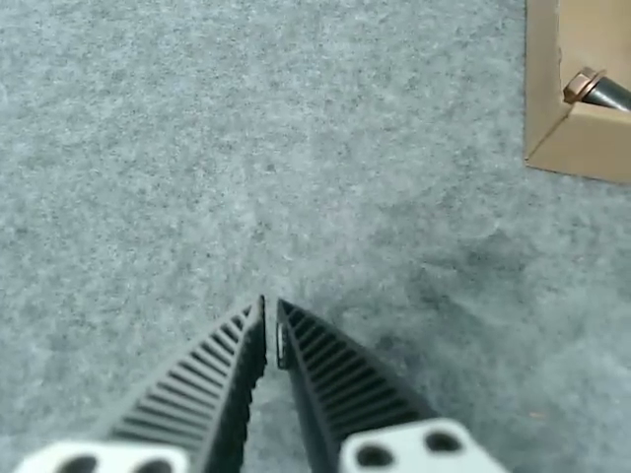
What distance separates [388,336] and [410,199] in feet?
0.208

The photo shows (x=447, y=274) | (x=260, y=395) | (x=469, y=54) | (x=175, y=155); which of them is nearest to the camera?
(x=260, y=395)

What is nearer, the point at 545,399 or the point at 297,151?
the point at 545,399

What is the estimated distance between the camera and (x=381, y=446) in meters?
0.069

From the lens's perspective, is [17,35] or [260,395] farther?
[17,35]

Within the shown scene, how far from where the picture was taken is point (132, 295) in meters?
0.179

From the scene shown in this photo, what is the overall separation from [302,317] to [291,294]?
0.062 metres

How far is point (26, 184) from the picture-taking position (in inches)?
7.97

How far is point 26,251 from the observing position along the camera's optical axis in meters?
0.187

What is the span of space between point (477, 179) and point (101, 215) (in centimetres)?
16.9

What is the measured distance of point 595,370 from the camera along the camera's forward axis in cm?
16.7

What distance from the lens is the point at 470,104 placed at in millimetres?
224

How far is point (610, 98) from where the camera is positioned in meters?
0.202

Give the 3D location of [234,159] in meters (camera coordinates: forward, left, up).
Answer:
(0.209, 0.038, 0.037)

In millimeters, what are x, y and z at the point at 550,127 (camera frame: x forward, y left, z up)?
(185, -98, 46)

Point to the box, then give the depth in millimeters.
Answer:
(572, 119), 174 millimeters

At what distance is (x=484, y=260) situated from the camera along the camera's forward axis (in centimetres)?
18.5
